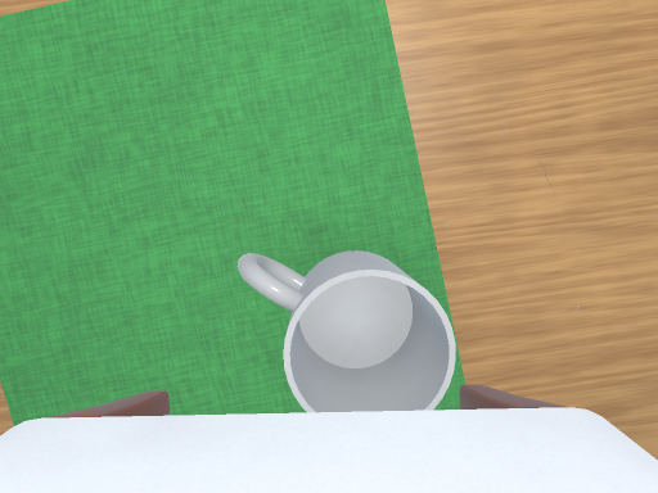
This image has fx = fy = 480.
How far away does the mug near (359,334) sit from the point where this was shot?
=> Somewhere near 11.8in.
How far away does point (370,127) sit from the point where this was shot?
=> Somewhere near 11.6in.
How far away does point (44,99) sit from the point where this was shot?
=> Somewhere near 11.4in.
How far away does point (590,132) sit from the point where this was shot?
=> Somewhere near 11.8in.
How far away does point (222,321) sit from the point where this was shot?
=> Somewhere near 11.9in.
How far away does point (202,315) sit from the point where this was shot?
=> Somewhere near 11.9in.
